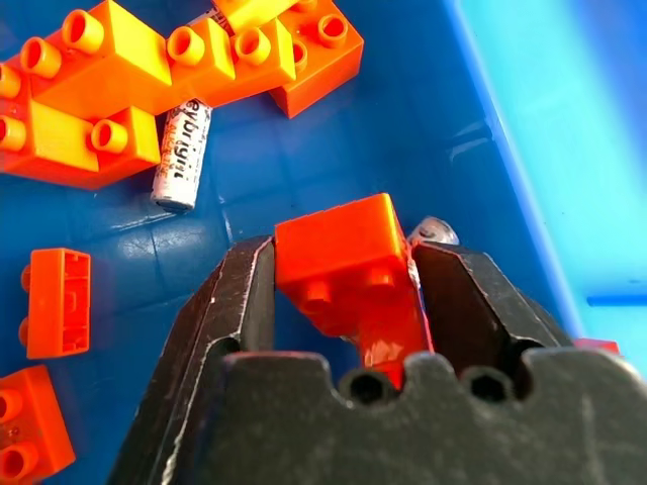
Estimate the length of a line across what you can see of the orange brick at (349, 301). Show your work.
True size ≈ 2.9 cm
Endpoints: (305, 315), (416, 282)
Size in pixels = √((416 - 305)² + (315 - 282)²) = 116 px
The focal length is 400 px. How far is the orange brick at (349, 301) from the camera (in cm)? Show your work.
Distance = focal length × true size / size in pixels = 400 × 2.9 / 116 = 10.0 cm
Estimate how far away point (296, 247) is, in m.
0.10
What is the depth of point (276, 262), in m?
0.10
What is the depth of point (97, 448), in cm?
11.7
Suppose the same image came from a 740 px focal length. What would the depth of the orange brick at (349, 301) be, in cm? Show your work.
Distance = focal length × true size / size in pixels = 740 × 2.9 / 116 = 18.5 cm
